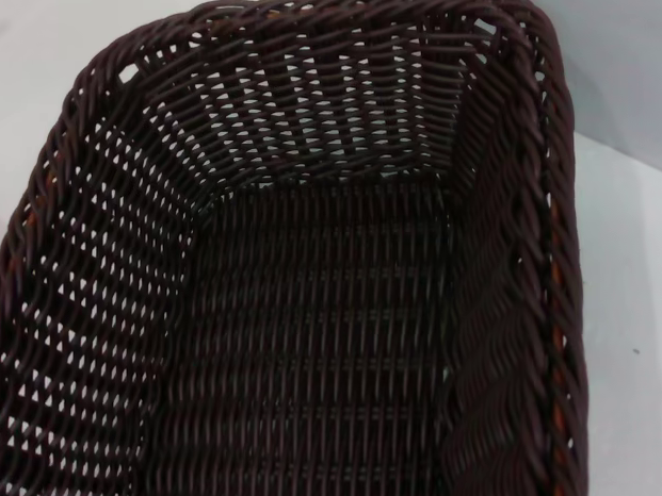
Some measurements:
> Quick sanity check: the basket at column 307, row 313 more than 78 centimetres out from the camera? Reply YES or NO.
NO
> Give me the range from the camera to the point at column 386, row 132. I need it in centimetres. Tell me briefly.
Depth: 32.2 centimetres.
> Need to know the nearer one: the point at column 240, row 448 or the point at column 301, row 194. Tell me briefly.
Looks like the point at column 240, row 448.
> In the actual world, the point at column 316, row 323 is how far from the basket at column 307, row 313? I need it in centimetres. Tell me briefly.
They're about 0.7 centimetres apart.
> how far is it the point at column 366, row 83 to the point at column 327, row 345
I need it in centimetres. Tell me briefly.
The distance is about 12.6 centimetres.
